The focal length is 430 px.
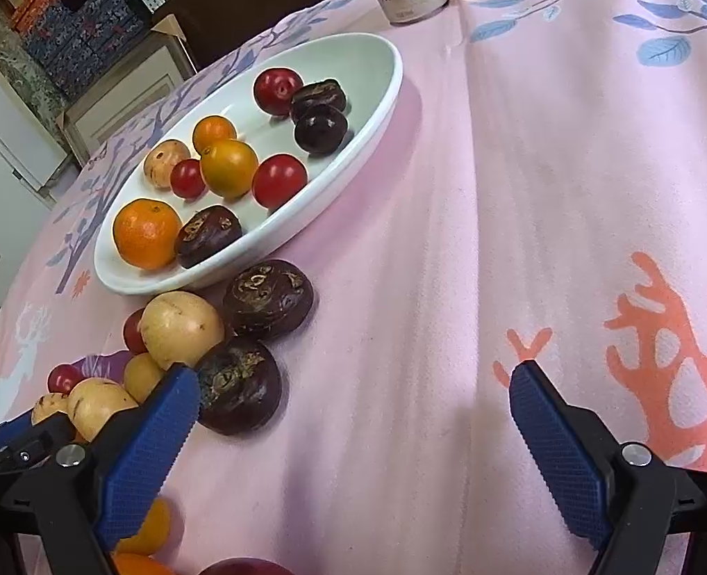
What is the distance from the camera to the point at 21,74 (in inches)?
43.60

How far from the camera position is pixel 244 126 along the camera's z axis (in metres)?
0.342

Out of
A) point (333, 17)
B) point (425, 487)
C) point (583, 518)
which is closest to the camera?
point (583, 518)

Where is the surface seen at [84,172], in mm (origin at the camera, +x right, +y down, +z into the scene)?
(-479, -193, 630)

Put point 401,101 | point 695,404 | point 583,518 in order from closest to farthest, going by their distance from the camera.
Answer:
point 583,518 → point 695,404 → point 401,101

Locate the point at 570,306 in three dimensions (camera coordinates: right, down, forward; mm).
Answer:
(72, 7, 130)

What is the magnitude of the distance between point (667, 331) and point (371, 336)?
11.0 cm

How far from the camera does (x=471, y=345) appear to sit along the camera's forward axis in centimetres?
14.3

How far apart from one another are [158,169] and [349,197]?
192 millimetres

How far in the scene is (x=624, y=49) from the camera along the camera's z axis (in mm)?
168

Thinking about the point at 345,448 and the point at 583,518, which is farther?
the point at 345,448

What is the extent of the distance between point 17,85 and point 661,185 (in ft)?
5.992

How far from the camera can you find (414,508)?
0.395 feet

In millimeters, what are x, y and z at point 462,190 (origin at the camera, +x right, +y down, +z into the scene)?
(50, -43, 187)

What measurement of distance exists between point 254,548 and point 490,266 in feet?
0.459

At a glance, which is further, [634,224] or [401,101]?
[401,101]

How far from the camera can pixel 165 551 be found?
15.2 cm

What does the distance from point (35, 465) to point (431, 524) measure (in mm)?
207

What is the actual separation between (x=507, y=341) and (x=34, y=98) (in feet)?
5.888

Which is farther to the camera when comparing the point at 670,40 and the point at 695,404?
the point at 670,40

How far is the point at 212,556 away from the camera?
0.141m

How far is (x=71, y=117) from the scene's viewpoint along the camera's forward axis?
1.218m

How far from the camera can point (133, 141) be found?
53.4 cm
